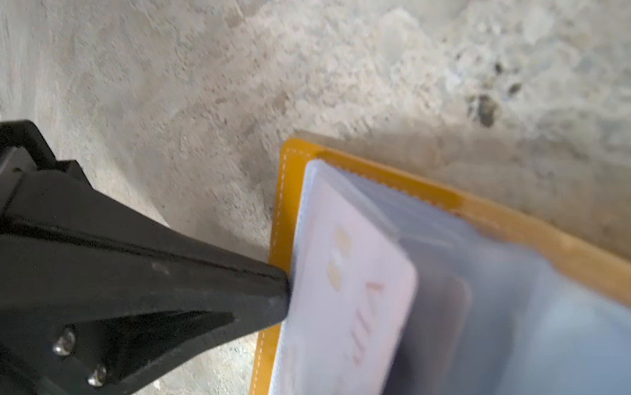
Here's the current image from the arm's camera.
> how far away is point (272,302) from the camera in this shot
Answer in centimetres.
11.4
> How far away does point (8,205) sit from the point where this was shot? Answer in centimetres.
10.2
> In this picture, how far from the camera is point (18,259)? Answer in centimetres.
9.3
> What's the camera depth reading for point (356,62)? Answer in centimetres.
10.7
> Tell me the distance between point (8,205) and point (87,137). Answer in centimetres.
16.8
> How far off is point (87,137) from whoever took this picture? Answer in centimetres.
25.3
